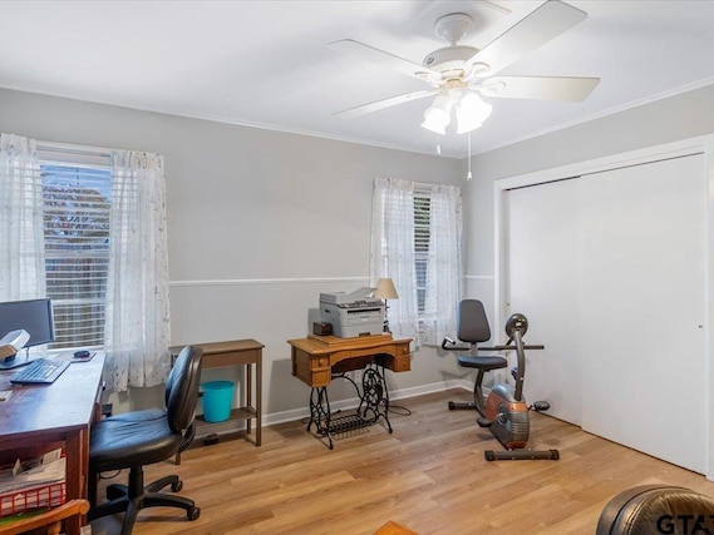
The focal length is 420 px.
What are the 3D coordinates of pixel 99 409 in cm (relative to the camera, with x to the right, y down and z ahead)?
(-161, 89, 265)

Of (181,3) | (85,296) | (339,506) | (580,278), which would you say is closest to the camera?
(181,3)

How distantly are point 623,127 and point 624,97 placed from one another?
0.89ft

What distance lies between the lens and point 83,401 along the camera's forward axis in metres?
1.90

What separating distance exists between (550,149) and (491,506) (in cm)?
288

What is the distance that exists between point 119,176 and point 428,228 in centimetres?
282

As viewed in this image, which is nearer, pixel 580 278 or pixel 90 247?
pixel 90 247

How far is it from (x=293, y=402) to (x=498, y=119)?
9.75ft

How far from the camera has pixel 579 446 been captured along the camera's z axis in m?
3.13

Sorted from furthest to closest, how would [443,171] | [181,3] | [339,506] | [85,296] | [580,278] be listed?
[443,171], [580,278], [85,296], [339,506], [181,3]

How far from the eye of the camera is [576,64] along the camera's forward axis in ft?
7.93

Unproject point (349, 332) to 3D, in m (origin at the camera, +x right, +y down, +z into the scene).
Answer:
(-0.06, 0.52, 3.35)

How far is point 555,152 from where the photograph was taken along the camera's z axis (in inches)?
142

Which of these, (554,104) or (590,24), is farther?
(554,104)

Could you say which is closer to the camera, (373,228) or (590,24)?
(590,24)

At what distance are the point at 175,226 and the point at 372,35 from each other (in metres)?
2.02

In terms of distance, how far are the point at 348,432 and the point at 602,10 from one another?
10.3 feet

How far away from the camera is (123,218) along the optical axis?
2.98 metres

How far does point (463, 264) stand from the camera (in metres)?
4.60

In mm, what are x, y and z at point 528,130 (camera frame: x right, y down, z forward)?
(1533, -1219, 3714)

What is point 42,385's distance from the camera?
2.13 m

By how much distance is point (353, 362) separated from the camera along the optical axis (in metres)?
3.69

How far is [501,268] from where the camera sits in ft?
13.7
